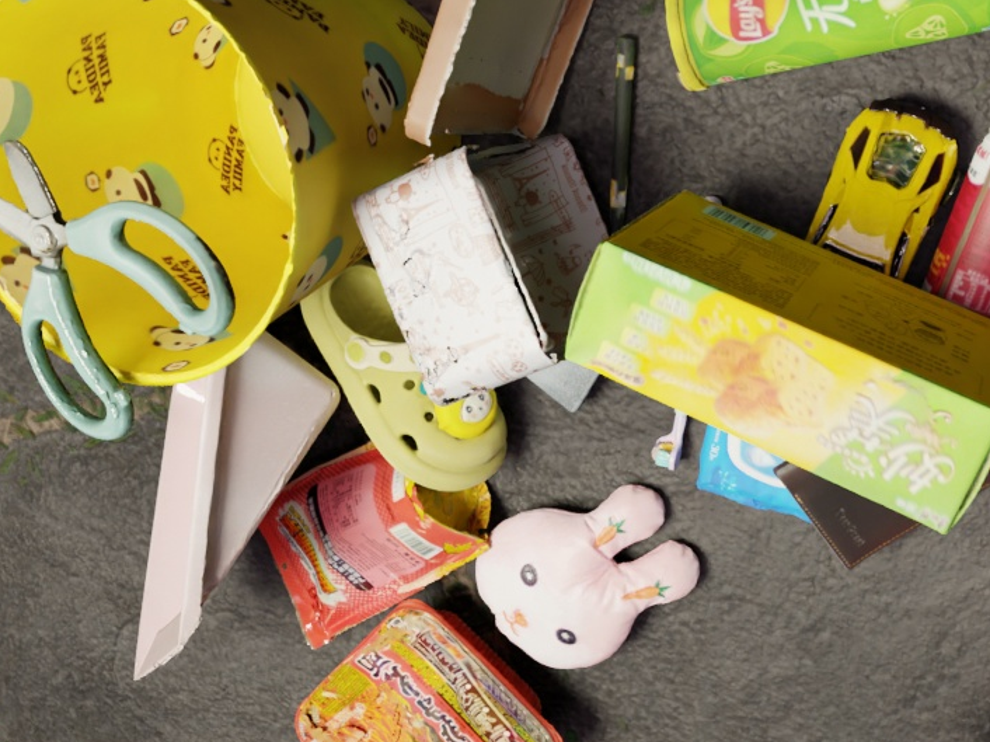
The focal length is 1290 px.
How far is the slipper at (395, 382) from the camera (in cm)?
88.2
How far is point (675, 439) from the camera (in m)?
0.84
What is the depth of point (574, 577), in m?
0.89
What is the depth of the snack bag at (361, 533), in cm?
97.1
